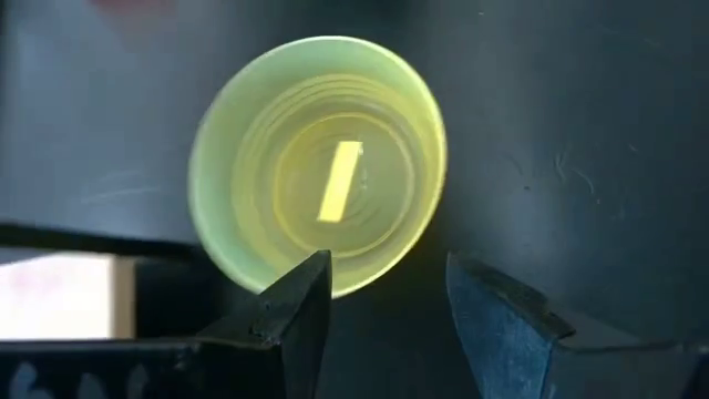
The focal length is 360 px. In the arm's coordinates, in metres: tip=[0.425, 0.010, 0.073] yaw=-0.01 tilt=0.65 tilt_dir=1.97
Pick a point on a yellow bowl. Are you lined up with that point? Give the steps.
Yellow bowl: pixel (319, 180)
Where the gripper would land if lowered straight down: (423, 276)
Error right in the image: about -0.057 m
Error up in the image: about 0.054 m
Image right, in the arm's axes = (cos(yaw), sin(yaw)) = (cos(-0.01), sin(-0.01)) = (1.000, -0.010)
Image up, in the arm's axes = (-sin(yaw), cos(yaw)) = (0.010, 1.000)
Move = error right * image right + error up * image up = -0.057 * (1.000, -0.010) + 0.054 * (0.010, 1.000) = (-0.056, 0.055) m
Target = tip + move = (0.425, 0.010) + (-0.056, 0.055) = (0.369, 0.065) m
Distance to move = sqrt((-0.056)^2 + 0.055^2) = 0.078 m
Lined up (within 0.02 m)? 0.078 >= 0.02, so no
